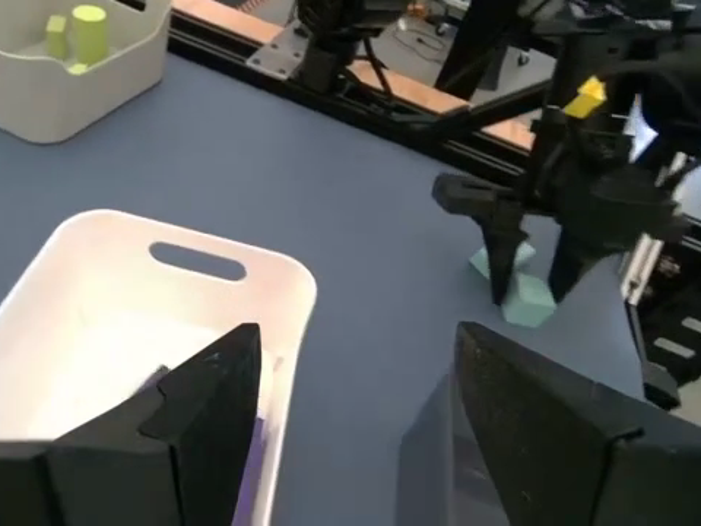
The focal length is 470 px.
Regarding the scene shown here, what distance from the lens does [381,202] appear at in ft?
1.503

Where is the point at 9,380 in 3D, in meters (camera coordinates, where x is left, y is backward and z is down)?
(0.161, -0.208, 0.055)

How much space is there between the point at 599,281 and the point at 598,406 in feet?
1.491

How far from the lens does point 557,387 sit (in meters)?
0.073

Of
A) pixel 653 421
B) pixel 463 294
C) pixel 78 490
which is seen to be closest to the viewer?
pixel 78 490

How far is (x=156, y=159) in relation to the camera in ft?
1.324

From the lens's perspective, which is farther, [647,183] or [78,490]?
[647,183]

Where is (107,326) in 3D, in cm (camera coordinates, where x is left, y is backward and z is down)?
(15.4, -28.6, 4.0)

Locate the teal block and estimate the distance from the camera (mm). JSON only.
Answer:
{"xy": [523, 301], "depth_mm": 389}

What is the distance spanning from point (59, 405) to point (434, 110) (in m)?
0.477

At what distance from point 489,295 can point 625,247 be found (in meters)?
0.110

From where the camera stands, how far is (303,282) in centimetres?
26.2

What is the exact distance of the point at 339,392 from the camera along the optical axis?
1.019ft

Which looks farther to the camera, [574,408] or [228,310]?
[228,310]

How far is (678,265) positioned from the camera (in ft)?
1.824

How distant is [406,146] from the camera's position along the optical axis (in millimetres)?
536

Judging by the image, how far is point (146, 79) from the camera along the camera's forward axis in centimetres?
45.5

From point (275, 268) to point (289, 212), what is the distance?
0.151 m
